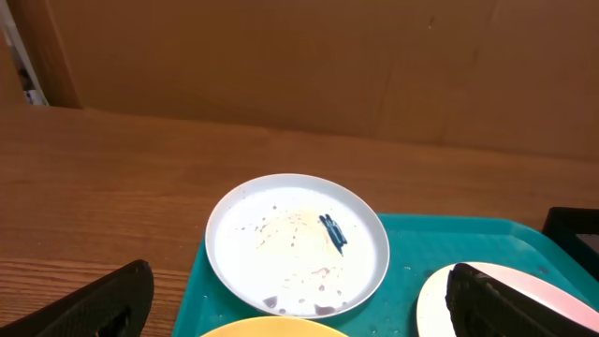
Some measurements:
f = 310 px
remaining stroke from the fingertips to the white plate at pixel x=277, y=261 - 16.1 cm
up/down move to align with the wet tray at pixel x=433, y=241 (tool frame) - 16.4 cm down
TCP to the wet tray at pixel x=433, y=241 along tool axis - 21.6 cm
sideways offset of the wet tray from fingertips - 15.8 cm to the right
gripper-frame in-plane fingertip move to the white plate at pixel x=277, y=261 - 2.3 cm to the left / 14.4 cm down
